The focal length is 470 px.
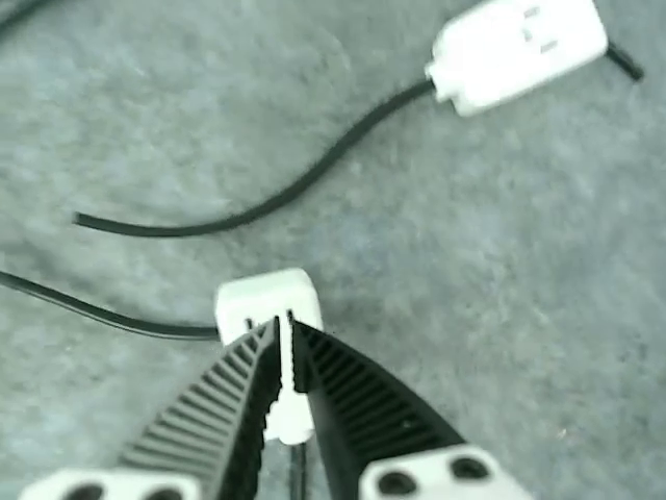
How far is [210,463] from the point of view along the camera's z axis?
0.078 meters

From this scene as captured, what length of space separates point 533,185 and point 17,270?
0.601 ft

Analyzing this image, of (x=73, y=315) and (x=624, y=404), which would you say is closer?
(x=73, y=315)

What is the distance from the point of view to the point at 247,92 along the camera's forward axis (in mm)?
164

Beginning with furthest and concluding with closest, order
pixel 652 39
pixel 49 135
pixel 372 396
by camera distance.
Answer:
pixel 652 39, pixel 49 135, pixel 372 396

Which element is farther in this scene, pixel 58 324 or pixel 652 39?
pixel 652 39

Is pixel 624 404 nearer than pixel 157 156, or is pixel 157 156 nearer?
pixel 157 156

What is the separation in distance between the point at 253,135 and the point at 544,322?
0.128 meters

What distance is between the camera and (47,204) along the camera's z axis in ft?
0.512

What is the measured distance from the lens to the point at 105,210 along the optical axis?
0.158 meters

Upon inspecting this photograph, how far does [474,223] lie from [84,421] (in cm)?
15.2

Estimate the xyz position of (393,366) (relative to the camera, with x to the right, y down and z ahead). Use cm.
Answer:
(2.3, 4.2, 17.1)

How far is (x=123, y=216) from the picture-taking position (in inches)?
6.26

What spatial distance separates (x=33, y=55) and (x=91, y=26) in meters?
0.021

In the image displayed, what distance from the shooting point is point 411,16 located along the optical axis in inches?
6.73

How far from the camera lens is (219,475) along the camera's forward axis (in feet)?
0.246

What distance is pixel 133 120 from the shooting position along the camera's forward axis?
0.523 ft

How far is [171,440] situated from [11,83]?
0.137m

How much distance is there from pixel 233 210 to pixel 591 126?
13.8 centimetres

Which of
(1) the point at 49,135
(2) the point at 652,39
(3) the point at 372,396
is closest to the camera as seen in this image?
(3) the point at 372,396

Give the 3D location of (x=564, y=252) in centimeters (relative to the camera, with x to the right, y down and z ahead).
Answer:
(8.8, 0.1, 17.9)

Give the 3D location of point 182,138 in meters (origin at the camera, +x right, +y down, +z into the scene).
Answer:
(-0.051, -0.039, 0.161)

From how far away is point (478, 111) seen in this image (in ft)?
0.572
